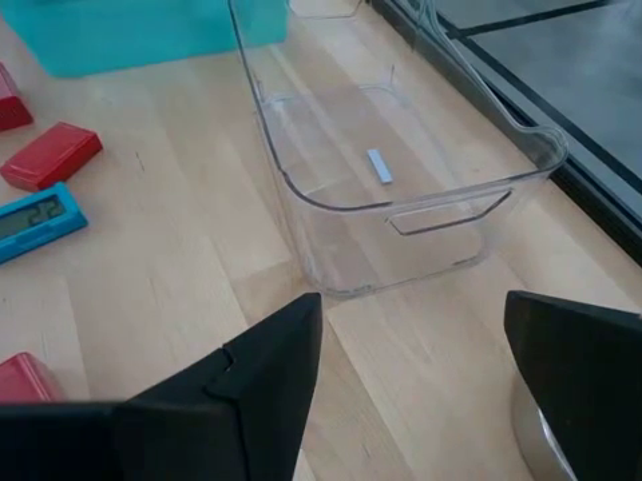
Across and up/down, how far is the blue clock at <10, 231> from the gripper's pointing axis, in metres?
Left by 0.257 m / down by 0.042 m
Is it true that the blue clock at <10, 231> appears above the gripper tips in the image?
Yes
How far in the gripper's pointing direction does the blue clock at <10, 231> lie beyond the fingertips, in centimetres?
17.4 cm
